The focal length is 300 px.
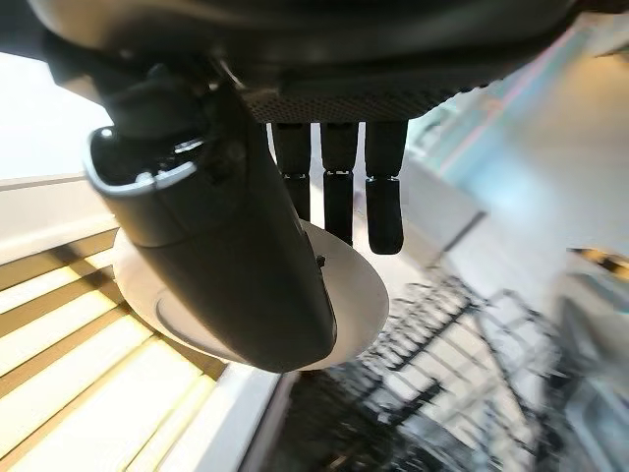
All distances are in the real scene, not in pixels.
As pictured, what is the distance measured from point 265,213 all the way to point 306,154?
8.9 centimetres

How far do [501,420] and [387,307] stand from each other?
522 millimetres

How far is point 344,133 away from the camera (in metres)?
0.130

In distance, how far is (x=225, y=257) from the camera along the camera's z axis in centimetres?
5.5

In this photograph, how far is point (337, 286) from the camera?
0.383 feet

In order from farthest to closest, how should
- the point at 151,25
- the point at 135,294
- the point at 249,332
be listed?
1. the point at 135,294
2. the point at 249,332
3. the point at 151,25

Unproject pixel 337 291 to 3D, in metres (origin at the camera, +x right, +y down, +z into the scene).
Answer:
(0.009, 0.019, 0.117)

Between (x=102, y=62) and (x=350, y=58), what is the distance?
3.6cm

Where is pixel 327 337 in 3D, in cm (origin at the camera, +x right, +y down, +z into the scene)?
(0.4, 2.6, 8.3)

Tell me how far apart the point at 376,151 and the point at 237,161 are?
9.4 centimetres

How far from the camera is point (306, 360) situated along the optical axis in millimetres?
84

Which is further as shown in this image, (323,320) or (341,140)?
(341,140)

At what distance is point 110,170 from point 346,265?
0.279 ft

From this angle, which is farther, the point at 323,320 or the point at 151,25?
the point at 323,320

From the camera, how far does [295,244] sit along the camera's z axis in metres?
0.064

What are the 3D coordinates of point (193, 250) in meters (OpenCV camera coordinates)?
(-0.022, 0.001, 0.052)

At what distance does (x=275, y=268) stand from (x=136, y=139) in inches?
1.30

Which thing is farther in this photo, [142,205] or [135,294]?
[135,294]

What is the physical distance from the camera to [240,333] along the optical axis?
69 millimetres

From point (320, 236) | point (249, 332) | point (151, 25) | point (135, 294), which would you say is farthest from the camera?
point (135, 294)

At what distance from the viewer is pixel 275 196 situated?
0.187 feet

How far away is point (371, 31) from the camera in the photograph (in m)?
0.041

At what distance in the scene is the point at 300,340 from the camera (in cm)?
7.7
